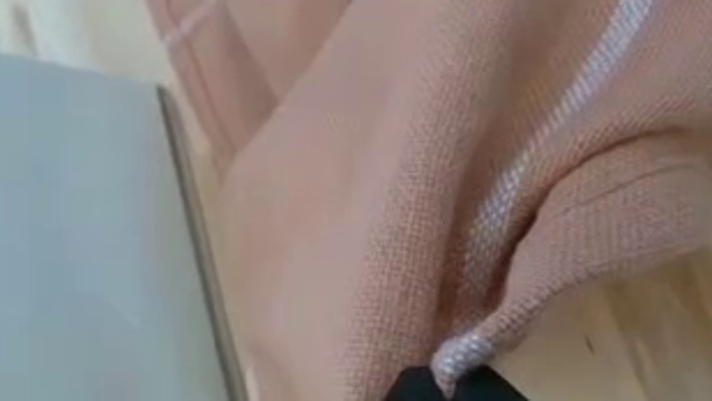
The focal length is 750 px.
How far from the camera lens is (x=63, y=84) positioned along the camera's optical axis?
352 mm

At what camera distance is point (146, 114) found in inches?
15.28

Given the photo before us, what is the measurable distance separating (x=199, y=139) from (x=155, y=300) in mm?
84

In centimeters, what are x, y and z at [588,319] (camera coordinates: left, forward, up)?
(-7.9, 25.0, -4.1)

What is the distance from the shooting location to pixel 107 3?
433 millimetres

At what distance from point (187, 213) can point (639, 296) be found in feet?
0.745

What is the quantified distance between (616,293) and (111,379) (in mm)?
207

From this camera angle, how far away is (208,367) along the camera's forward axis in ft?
1.169

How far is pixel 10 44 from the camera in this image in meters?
0.500

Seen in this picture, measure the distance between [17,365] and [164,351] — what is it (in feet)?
0.238

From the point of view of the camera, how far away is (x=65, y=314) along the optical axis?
30.5 cm

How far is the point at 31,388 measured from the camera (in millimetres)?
281

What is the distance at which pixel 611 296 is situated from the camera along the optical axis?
24.6 centimetres

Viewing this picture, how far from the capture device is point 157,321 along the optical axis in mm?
342

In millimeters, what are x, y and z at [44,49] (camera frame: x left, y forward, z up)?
(192, 474, 92)

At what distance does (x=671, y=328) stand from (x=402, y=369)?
15.9 centimetres

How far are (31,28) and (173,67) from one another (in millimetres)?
166

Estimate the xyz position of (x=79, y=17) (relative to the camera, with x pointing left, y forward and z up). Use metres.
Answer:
(0.162, 0.451, 0.106)
